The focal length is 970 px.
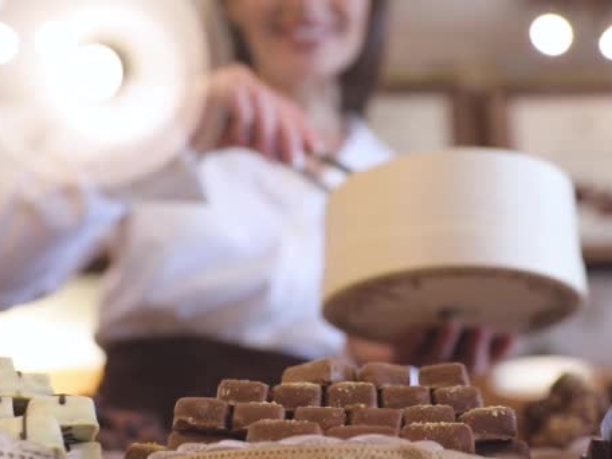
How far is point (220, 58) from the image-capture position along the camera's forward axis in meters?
1.07

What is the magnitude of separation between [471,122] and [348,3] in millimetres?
1060

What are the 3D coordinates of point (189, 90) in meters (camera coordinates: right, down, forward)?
(-0.12, -0.14, 0.99)

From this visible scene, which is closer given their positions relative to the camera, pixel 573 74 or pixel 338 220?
pixel 338 220

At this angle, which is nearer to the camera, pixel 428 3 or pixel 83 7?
pixel 83 7

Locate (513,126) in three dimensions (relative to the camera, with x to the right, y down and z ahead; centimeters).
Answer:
(51, -25, 237)

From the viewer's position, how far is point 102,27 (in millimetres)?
1036

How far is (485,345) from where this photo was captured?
3.34ft

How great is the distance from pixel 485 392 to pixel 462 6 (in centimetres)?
189

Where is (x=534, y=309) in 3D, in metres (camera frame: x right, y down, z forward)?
(0.22, 0.08, 0.93)

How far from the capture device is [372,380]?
0.52 metres

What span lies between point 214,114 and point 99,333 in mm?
375

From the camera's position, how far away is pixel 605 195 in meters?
2.31

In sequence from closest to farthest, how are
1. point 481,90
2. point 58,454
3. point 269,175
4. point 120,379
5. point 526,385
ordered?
point 58,454 → point 120,379 → point 269,175 → point 526,385 → point 481,90

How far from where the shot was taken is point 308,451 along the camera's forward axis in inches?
17.3

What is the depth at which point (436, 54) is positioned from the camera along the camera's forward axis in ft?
8.11

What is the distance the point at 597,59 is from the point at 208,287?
1662 mm

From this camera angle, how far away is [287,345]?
46.6 inches

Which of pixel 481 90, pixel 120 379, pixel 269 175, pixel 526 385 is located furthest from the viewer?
pixel 481 90

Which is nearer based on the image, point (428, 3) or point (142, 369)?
point (142, 369)

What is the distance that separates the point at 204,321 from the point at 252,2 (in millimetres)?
486

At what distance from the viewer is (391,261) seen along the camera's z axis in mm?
841

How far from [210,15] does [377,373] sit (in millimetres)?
701
